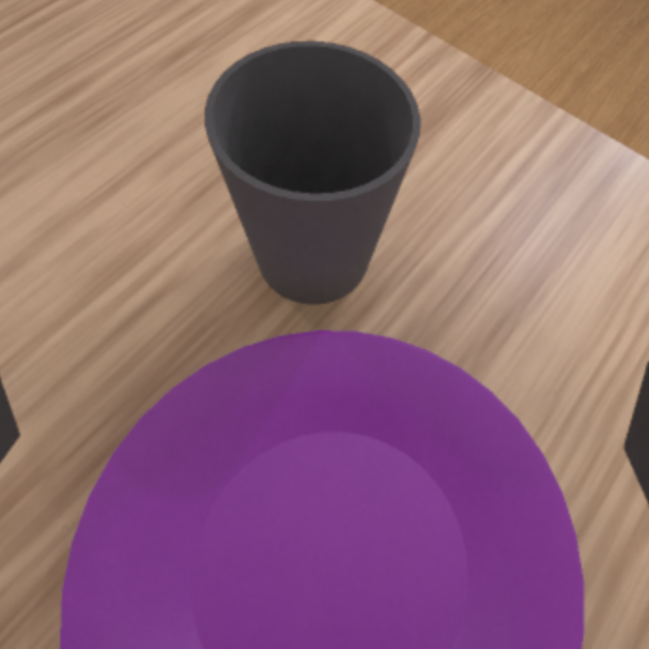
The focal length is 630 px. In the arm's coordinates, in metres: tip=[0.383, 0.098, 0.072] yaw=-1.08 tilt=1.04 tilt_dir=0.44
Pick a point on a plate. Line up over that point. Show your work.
Plate: pixel (325, 513)
Going straight down, the gripper lands at: (315, 538)
Offset right in the image ≈ 0.003 m
Offset up in the image ≈ 0.011 m
Image right, in the arm's axes = (cos(yaw), sin(yaw)) = (cos(-1.08), sin(-1.08)) = (0.471, -0.882)
Image up, in the arm's axes = (-sin(yaw), cos(yaw)) = (0.882, 0.471)
Move = offset right × image right + offset up × image up = 0.003 × (0.471, -0.882) + 0.011 × (0.882, 0.471) = (0.011, 0.003) m
Goal = tip + move = (0.383, 0.098) + (0.011, 0.003) = (0.394, 0.101) m
Length of the move = √(0.011² + 0.003²) = 0.011 m
Already lined up (within 0.02 m)? 0.011 < 0.02, so yes
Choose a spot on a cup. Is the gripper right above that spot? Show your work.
Cup: pixel (312, 145)
Going straight down, the gripper lands at: (315, 538)
Offset right in the image ≈ -0.013 m
Offset up in the image ≈ 0.165 m
Image right, in the arm's axes = (cos(yaw), sin(yaw)) = (cos(-1.08), sin(-1.08)) = (0.471, -0.882)
Image up, in the arm's axes = (-sin(yaw), cos(yaw)) = (0.882, 0.471)
Move = offset right × image right + offset up × image up = -0.013 × (0.471, -0.882) + 0.165 × (0.882, 0.471) = (0.139, 0.089) m
Goal = tip + move = (0.383, 0.098) + (0.139, 0.089) = (0.522, 0.187) m
Length of the move = √(0.139² + 0.089²) = 0.165 m
Lined up (within 0.02 m)? 0.165 ≥ 0.02, so no
